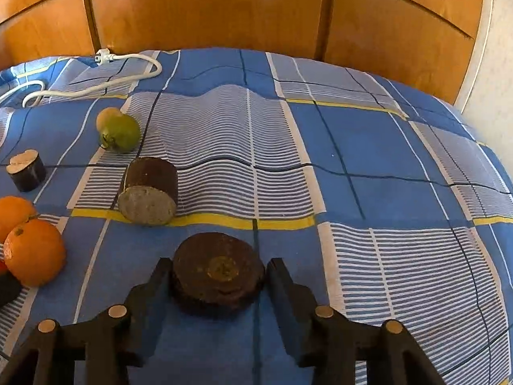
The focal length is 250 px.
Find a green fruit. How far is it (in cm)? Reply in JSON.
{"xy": [119, 130], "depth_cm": 17.3}
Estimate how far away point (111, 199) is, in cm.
15.5
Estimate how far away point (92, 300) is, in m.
0.109
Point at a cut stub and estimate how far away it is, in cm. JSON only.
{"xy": [148, 197], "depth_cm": 12.5}
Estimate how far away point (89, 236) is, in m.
0.136
